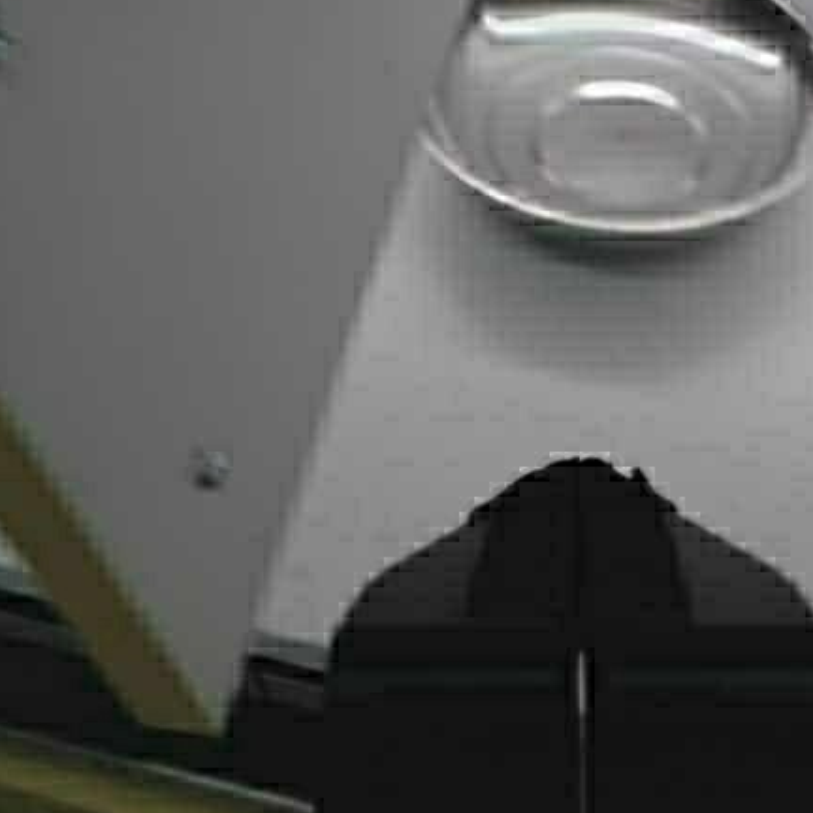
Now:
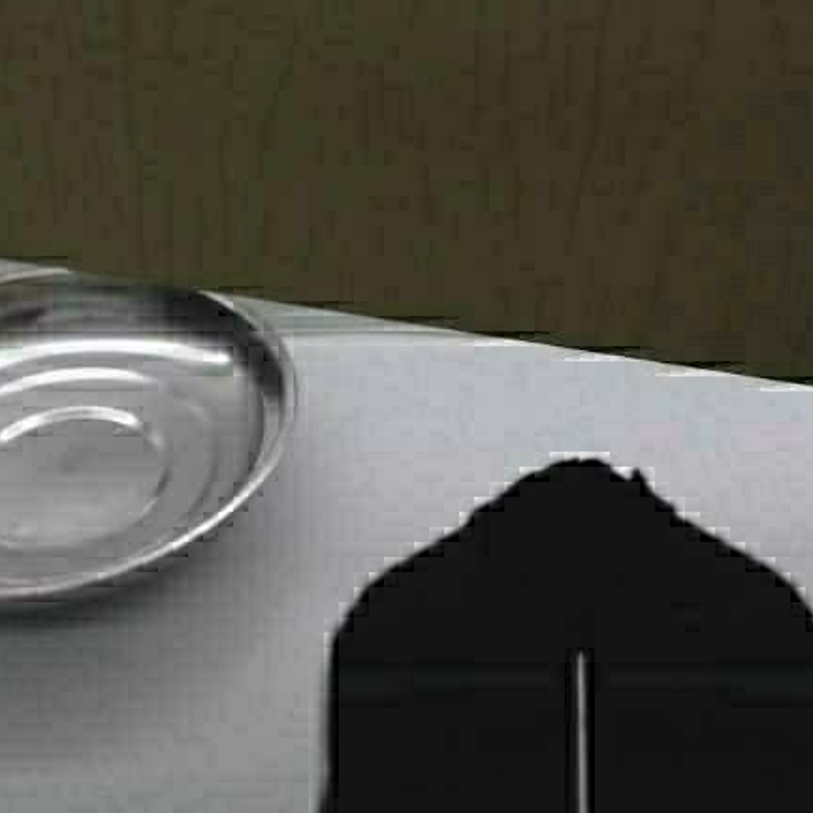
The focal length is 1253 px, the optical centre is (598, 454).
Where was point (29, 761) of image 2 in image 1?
[567, 380]
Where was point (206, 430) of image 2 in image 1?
[746, 128]
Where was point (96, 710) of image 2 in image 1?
[626, 351]
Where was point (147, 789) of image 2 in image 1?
[664, 426]
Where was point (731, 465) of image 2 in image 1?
out of view
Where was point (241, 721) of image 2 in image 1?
[750, 389]
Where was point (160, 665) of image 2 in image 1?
[684, 326]
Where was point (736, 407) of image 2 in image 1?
out of view
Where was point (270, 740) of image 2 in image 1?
[774, 411]
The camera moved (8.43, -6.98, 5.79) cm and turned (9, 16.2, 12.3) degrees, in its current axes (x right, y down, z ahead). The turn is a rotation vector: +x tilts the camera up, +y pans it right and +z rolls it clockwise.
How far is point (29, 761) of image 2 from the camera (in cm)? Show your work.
Same point in image 1: (567, 380)
Lens distortion: small
Corrected for the turn = (567, 380) rotated by (-9, -16.2, -12.3) degrees = (207, 627)
Disparity in x = 207 - 29 = 178 px
Pixels from centre = 207 - 598 = -391 px
Depth = (focal length × move right - pixels from centre × move ahead) / disparity = (1253 × 8.43 - (-391) × 5.79) / 178 = (10562.79 - (-2263.89)) / 178 = 12826.68 / 178 = 72.1 cm
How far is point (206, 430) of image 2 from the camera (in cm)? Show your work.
Same point in image 1: (746, 128)
Lens distortion: small
Corrected for the turn = (746, 128) rotated by (-9, -16.2, -12.3) degrees = (341, 343)
Disparity in x = 341 - 206 = 135 px
Pixels from centre = 341 - 598 = -257 px
Depth = (focal length × move right - pixels from centre × move ahead) / disparity = (1253 × 8.43 - (-257) × 5.79) / 135 = (10562.79 - (-1488.03)) / 135 = 12050.82 / 135 = 89.3 cm
